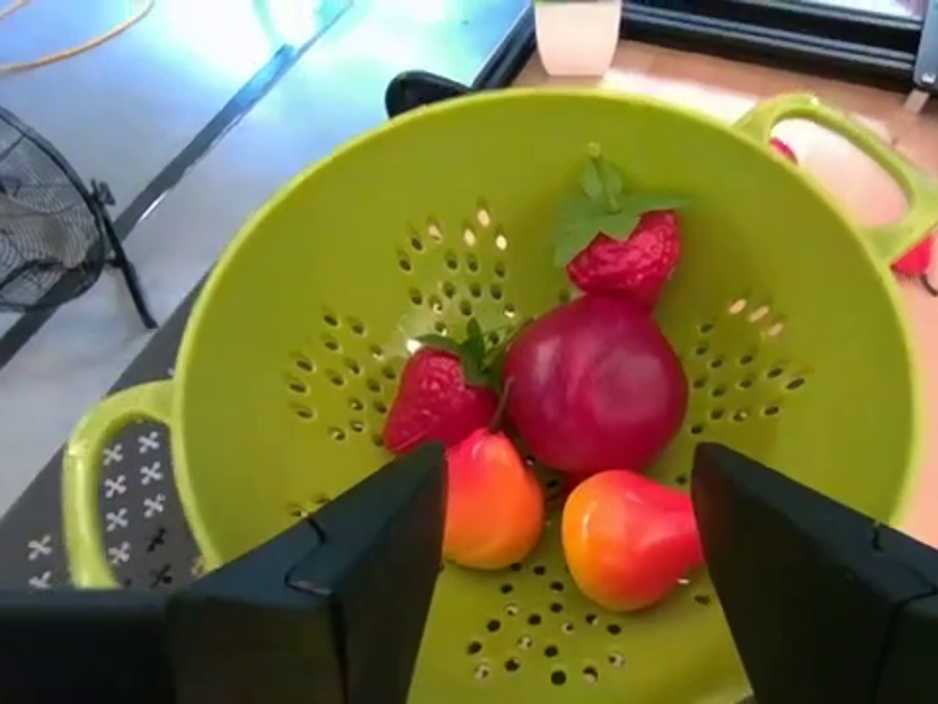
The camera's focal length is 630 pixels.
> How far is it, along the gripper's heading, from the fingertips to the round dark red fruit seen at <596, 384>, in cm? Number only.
4.1
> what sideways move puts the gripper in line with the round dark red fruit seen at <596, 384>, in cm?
right 1.0
